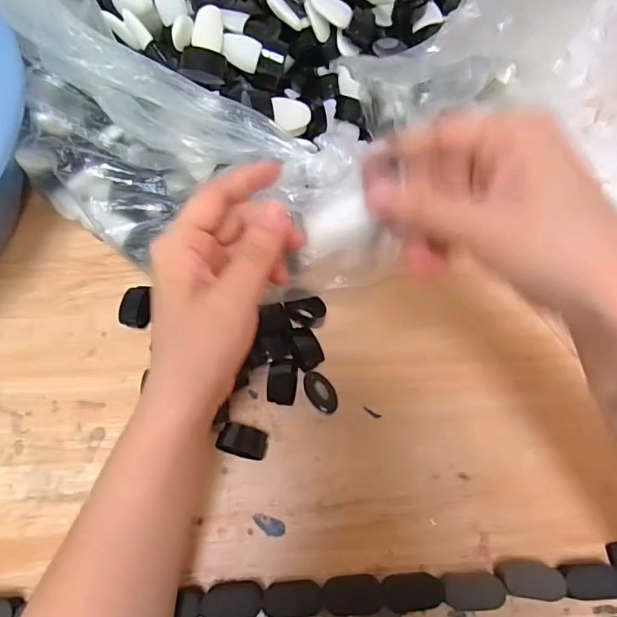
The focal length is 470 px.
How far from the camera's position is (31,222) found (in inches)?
16.39

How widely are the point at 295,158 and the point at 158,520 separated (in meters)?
0.217

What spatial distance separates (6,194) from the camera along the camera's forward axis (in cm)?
37.1

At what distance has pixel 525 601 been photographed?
0.304m

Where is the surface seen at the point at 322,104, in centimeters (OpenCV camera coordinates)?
(1.1, -16.5, 38.0)

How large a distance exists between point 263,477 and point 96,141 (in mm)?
279

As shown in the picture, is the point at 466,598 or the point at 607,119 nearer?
the point at 466,598

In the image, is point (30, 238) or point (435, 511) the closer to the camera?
point (435, 511)

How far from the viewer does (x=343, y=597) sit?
0.296 m

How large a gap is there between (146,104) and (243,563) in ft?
1.007

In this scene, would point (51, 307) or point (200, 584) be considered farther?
point (51, 307)

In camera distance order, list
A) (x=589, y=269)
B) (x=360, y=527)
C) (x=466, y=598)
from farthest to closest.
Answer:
(x=360, y=527) > (x=466, y=598) > (x=589, y=269)

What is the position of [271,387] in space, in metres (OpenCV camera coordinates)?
(-0.027, 0.057, 0.342)

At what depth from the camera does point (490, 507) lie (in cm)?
32.4

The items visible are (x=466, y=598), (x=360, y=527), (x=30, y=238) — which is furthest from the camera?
(x=30, y=238)

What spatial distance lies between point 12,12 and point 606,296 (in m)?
0.408

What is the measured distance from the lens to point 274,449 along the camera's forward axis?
1.101ft

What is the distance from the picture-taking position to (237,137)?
0.296 meters

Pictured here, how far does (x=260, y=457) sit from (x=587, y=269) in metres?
0.237

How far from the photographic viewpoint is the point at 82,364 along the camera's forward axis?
0.356m

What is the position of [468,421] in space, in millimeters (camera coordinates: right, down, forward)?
(116, 82, 341)

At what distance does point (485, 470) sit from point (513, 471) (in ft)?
0.065

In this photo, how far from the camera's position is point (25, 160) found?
0.366 meters
